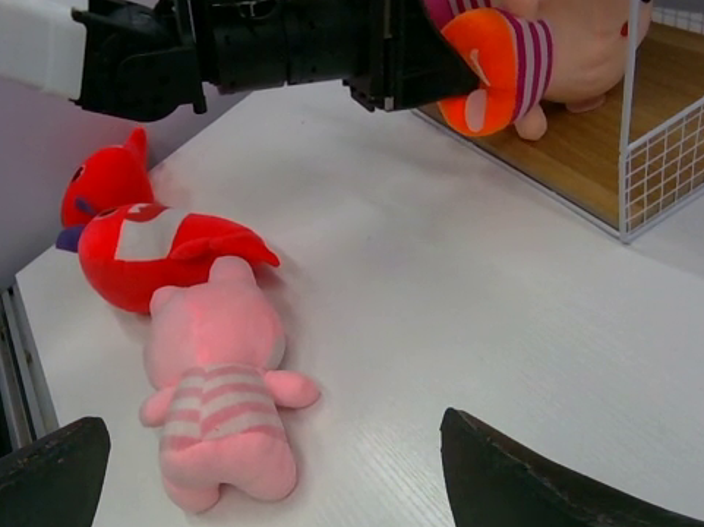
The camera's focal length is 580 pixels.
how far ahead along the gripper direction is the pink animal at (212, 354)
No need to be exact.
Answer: approximately 185 mm
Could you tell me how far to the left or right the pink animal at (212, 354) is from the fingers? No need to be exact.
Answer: left by 51 mm
